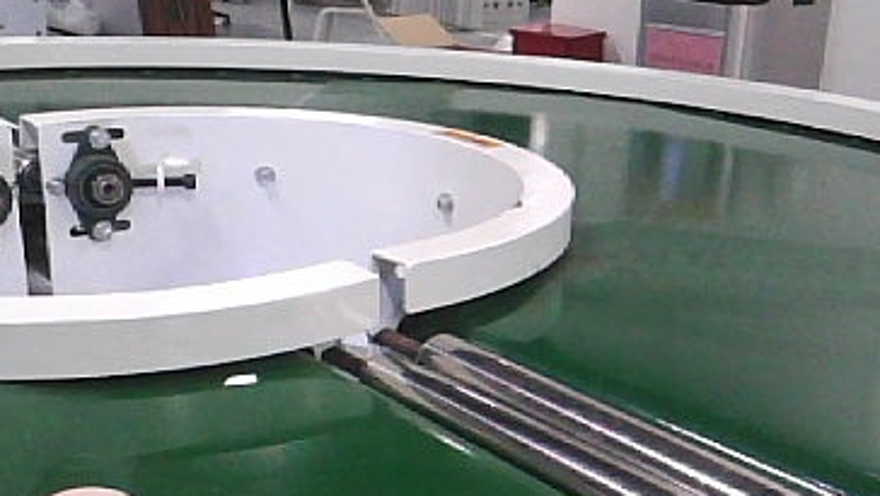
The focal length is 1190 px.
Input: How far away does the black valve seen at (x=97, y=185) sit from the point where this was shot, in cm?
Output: 110.2
